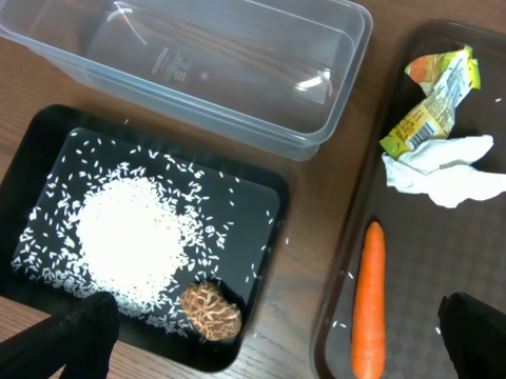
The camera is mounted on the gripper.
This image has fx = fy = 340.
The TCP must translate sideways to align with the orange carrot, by 8.2 cm right.
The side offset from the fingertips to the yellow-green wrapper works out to 14.6 cm right.
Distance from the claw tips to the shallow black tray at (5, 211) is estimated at 36.6 cm.
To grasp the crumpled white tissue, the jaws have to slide right.
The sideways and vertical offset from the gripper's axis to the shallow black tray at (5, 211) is 27.5 cm left and 9.5 cm down.
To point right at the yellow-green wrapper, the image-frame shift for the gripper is up.
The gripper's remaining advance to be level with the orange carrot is 16.7 cm.
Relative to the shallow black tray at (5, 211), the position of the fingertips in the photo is lower.
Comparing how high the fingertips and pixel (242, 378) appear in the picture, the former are higher.
